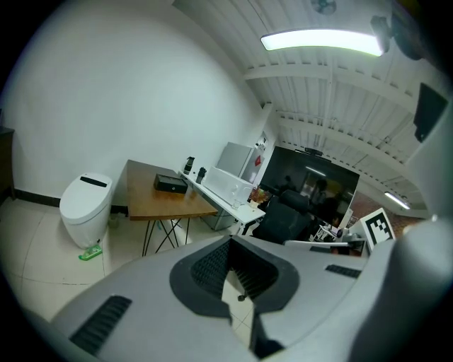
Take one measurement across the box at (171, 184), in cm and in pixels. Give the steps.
Physical size ≈ 25.4 cm
Opposite edges: (154, 181), (187, 188)
Size in the image = √((187 − 154)² + (188 − 181)²) = 34 px
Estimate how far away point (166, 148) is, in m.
1.21
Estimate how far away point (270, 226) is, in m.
1.13
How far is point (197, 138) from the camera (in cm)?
146.5
